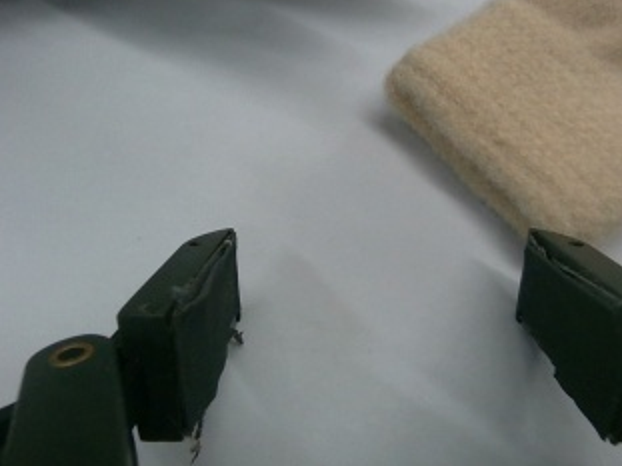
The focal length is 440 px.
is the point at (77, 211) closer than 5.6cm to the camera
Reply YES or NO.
NO

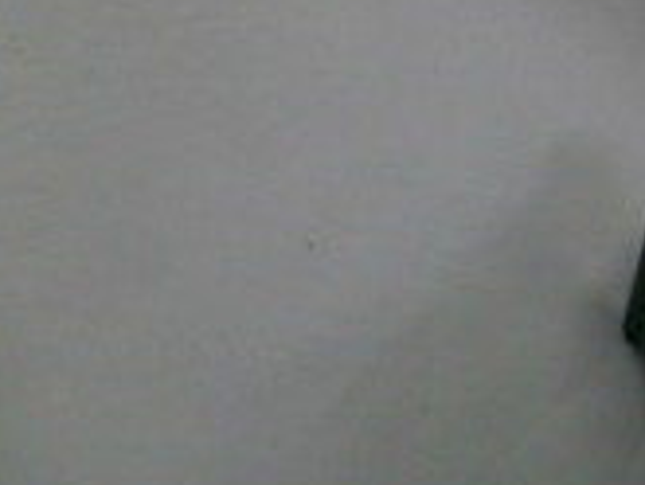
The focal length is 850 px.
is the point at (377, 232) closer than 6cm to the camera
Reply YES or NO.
NO

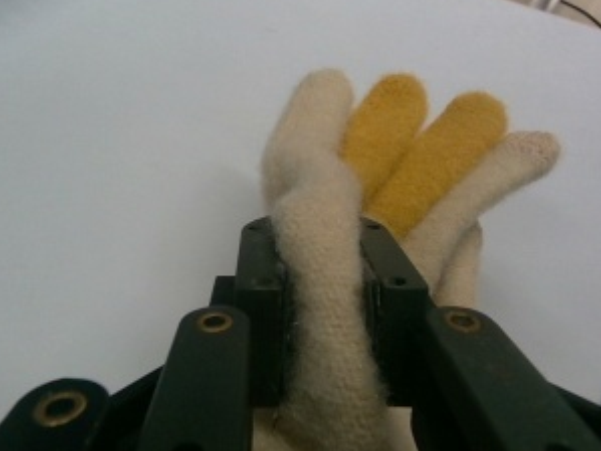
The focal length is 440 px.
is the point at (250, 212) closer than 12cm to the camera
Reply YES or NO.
NO

